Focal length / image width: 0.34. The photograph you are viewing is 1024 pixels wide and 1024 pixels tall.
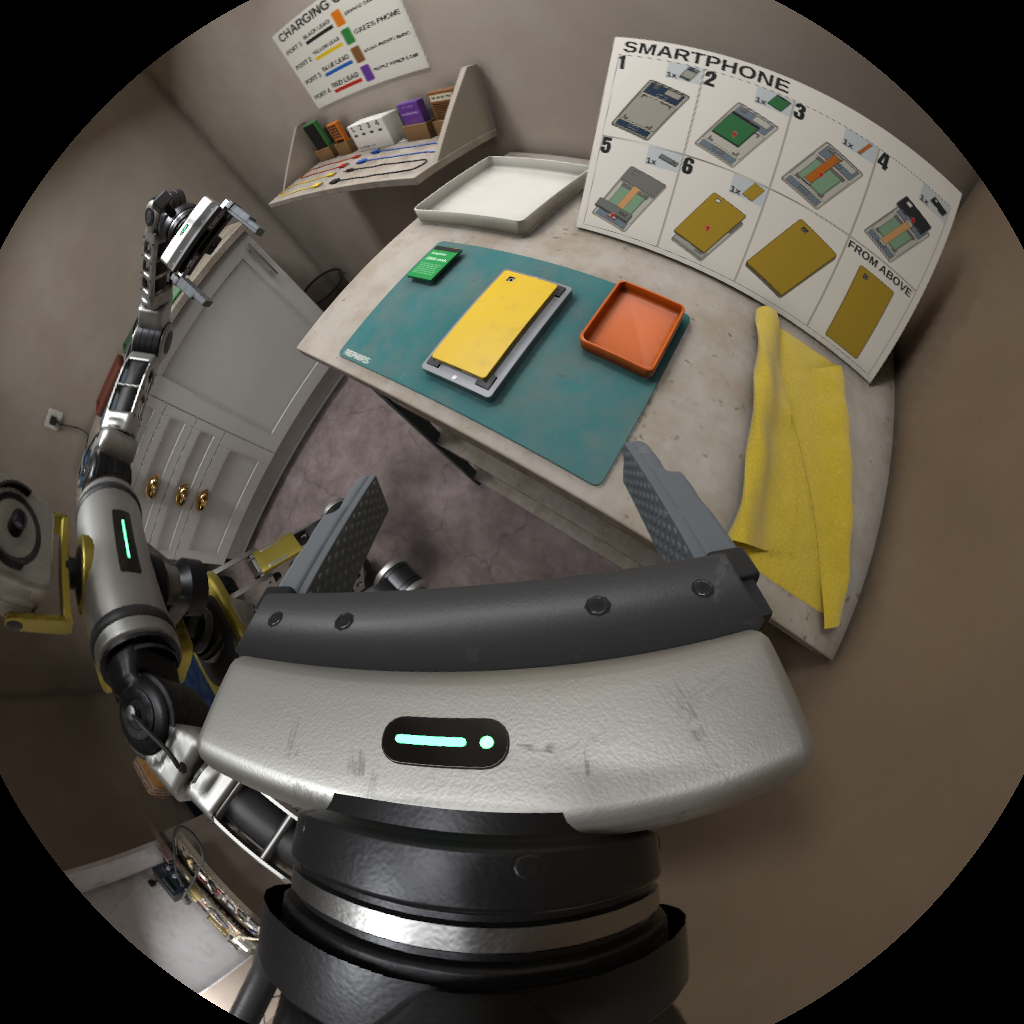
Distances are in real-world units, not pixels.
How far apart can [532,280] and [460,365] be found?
0.126 m

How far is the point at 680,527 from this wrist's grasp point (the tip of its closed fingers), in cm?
8.4

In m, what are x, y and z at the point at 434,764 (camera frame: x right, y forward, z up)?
(-0.011, 0.038, -0.034)

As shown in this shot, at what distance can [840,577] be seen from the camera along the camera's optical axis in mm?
212

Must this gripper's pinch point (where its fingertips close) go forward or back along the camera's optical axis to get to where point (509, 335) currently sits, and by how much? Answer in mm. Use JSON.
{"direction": "forward", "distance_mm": 143}

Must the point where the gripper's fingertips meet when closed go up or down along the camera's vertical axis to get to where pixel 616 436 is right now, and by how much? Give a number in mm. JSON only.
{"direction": "up", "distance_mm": 49}

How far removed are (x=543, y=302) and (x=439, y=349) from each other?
0.112 m

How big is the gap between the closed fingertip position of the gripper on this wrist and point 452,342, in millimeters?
220

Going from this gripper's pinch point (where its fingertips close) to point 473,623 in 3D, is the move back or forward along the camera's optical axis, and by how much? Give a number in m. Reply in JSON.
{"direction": "back", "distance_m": 0.092}

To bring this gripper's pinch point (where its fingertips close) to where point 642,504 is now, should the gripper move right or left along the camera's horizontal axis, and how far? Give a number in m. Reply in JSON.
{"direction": "right", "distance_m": 0.055}

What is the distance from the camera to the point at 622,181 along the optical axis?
0.861 ft

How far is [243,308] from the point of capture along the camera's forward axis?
78.6 centimetres

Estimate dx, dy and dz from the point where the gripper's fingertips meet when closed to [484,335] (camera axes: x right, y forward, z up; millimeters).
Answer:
(-20, 149, 152)

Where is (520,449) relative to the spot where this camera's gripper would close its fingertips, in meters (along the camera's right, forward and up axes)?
(0.013, 0.147, 0.039)

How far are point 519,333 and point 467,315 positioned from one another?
62 mm

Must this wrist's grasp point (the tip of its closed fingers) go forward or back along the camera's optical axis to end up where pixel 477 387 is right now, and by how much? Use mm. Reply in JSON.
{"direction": "forward", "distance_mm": 149}

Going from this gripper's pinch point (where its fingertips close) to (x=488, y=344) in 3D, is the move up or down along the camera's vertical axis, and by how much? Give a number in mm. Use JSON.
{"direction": "up", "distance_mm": 141}

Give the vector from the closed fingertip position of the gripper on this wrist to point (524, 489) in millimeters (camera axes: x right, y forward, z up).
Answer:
(33, 598, 33)

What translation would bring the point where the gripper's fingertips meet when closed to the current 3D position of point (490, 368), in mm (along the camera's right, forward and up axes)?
(-13, 140, 113)

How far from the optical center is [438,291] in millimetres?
352
